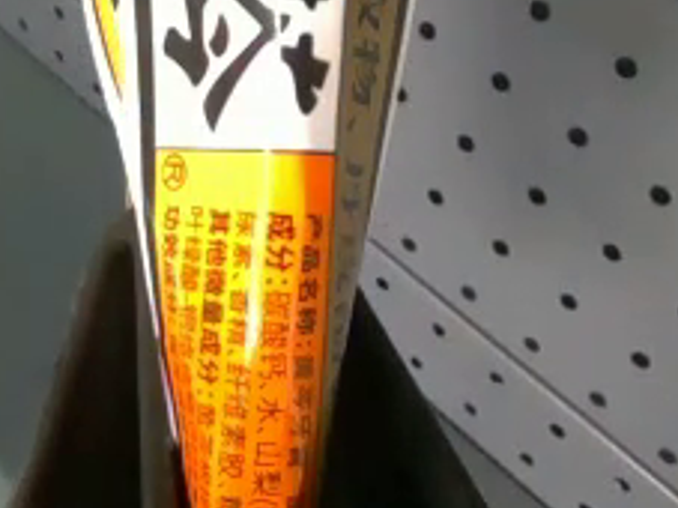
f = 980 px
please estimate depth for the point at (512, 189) 32.6 centimeters
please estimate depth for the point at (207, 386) 7.3 centimeters
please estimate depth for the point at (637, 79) 27.9 centimeters
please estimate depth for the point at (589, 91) 29.0 centimeters
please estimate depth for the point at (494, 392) 38.1 centimeters
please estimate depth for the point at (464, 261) 35.6 centimeters
